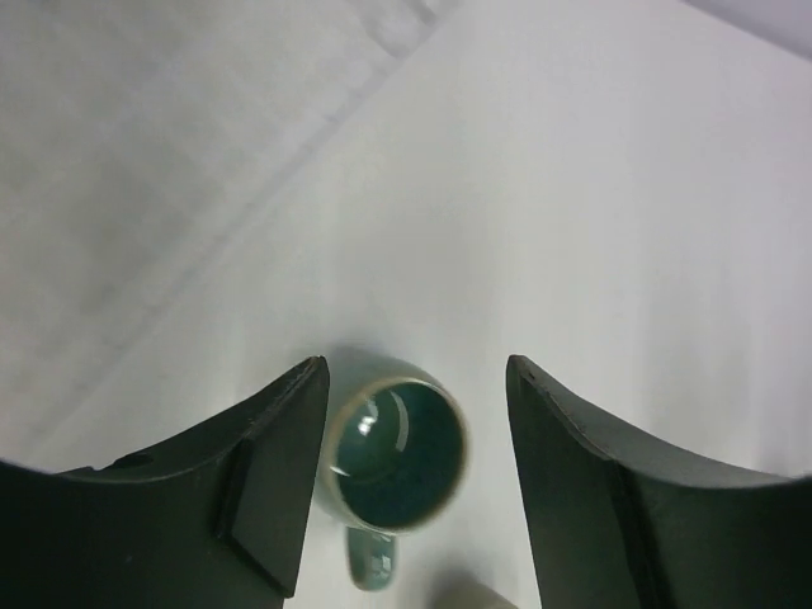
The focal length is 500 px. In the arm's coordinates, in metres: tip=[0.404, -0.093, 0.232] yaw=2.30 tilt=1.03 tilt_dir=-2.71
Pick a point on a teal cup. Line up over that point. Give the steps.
Teal cup: pixel (392, 457)
Where the gripper would land: (281, 358)
Offset right in the picture ~ 0.081 m
Offset up in the picture ~ -0.072 m
Picture right, in the arm's axes = (cos(yaw), sin(yaw)) = (cos(2.30), sin(2.30)) = (-0.666, 0.746)
Picture up, in the arm's axes = (-sin(yaw), cos(yaw)) = (-0.746, -0.666)
Move = offset right * picture right + offset up * picture up = 0.081 * (-0.666, 0.746) + (-0.072) * (-0.746, -0.666) = (0.000, 0.108) m
Target = tip + move = (0.404, -0.093) + (0.000, 0.108) = (0.404, 0.015) m
Distance to move = sqrt(0.000**2 + 0.108**2) = 0.108 m
Already lined up (within 0.02 m)? 0.108 >= 0.02, so no
